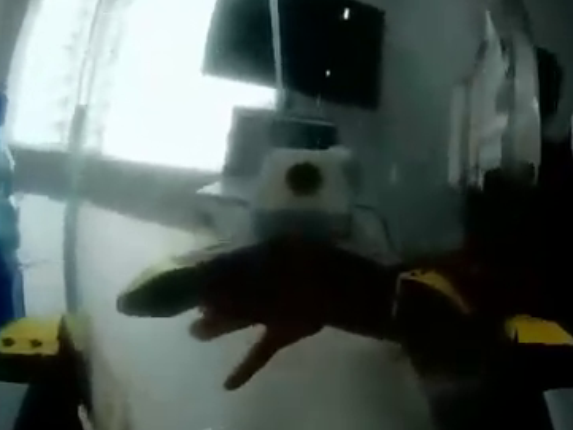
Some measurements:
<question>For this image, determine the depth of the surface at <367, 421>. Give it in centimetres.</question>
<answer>About 24.9 centimetres.</answer>
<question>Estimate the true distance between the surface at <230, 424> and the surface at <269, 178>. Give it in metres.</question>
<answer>About 0.201 metres.</answer>
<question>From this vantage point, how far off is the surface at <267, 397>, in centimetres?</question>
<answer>About 27.7 centimetres.</answer>
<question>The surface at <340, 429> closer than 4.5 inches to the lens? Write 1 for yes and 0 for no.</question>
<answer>0</answer>
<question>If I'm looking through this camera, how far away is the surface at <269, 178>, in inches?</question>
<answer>About 9.3 inches.</answer>
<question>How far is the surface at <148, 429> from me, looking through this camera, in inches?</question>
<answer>About 8.2 inches.</answer>
